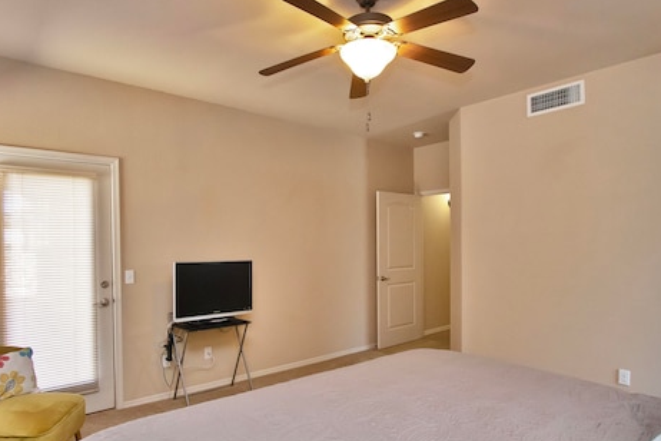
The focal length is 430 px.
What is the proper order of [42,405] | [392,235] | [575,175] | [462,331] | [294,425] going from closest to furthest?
[294,425]
[42,405]
[575,175]
[462,331]
[392,235]

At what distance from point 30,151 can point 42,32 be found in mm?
844

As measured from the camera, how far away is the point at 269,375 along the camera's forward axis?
4261 millimetres

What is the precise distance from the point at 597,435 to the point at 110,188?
341 cm

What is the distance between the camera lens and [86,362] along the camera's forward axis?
3219 millimetres

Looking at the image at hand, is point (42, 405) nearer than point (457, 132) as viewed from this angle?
Yes

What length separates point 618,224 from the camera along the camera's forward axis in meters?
3.27

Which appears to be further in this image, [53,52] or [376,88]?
[376,88]

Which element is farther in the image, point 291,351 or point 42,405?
point 291,351

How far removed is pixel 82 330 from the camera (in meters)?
3.21

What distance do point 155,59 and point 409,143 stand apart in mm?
3459

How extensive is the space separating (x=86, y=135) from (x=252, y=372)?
2575 millimetres

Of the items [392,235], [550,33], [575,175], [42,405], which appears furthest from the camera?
[392,235]

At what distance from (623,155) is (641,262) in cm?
78

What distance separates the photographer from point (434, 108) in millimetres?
4191

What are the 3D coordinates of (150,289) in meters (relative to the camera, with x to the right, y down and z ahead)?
(-1.52, 0.59, 3.58)

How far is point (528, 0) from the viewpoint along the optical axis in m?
2.41

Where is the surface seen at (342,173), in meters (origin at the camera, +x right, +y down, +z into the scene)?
(0.13, -0.52, 5.08)

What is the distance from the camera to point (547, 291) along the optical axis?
360cm

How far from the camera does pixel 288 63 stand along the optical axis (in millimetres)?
2334

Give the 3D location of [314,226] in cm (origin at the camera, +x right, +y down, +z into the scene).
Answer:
(-19, 8, 478)

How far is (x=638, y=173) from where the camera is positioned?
3202 mm

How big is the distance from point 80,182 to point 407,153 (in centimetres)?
394
